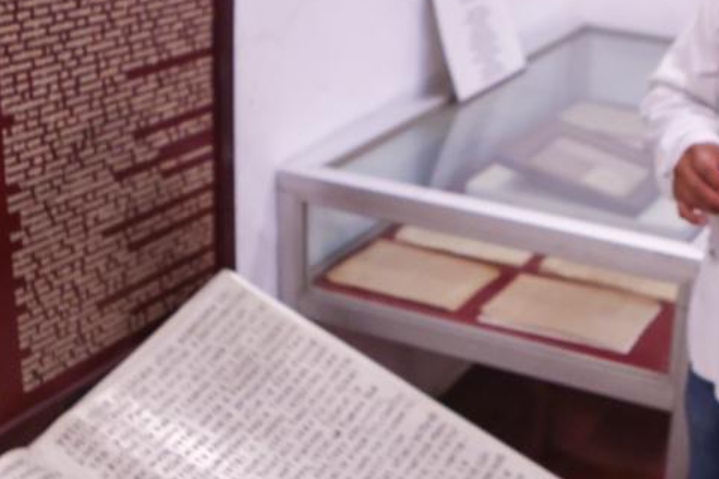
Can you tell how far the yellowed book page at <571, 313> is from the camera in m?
Approx. 2.89 meters.

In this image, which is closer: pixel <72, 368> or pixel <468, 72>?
Pixel <72, 368>.

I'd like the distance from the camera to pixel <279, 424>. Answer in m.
Approx. 2.41 meters.

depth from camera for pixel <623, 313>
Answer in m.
Approx. 2.91 meters.

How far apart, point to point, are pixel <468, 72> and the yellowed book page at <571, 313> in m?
Approx. 0.79 meters.

